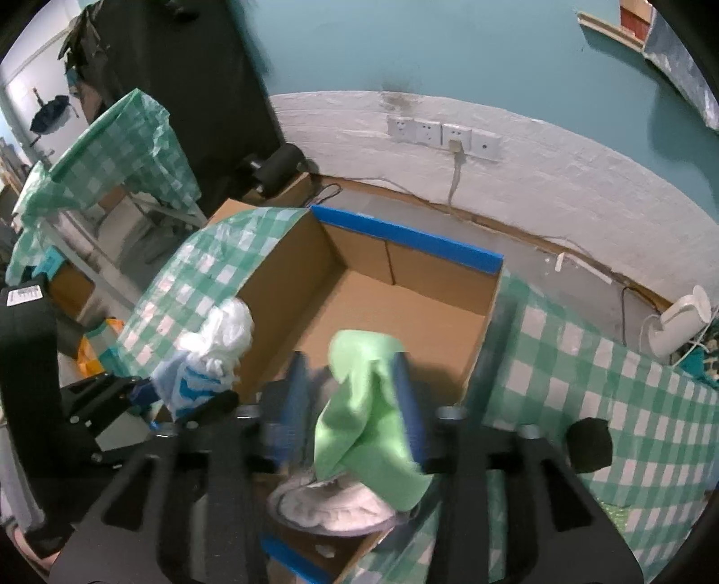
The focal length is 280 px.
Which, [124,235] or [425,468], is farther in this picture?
[124,235]

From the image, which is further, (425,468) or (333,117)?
(333,117)

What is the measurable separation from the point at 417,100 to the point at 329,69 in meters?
0.294

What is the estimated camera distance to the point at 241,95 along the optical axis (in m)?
0.765

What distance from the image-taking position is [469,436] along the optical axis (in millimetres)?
65

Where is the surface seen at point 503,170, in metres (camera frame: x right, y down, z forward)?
(0.440, -0.343, 0.643)

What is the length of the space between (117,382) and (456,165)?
0.887m

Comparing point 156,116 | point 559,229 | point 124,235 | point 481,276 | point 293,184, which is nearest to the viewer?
point 481,276

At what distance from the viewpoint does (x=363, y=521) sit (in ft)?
0.419

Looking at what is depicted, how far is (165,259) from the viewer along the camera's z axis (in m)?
1.118

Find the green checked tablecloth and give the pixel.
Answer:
(607, 382)

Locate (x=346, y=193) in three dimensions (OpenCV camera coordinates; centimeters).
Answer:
(-0.5, -38.7, 105.8)

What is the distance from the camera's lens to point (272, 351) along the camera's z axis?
1.123 ft

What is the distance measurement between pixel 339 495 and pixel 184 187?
0.768 metres

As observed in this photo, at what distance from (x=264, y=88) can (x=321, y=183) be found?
1.584ft

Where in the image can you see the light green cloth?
(364, 418)

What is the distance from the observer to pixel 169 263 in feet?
1.553

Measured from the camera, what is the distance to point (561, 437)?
0.212 m

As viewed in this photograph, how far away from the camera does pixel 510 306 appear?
29.4 centimetres

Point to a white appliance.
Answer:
(679,324)
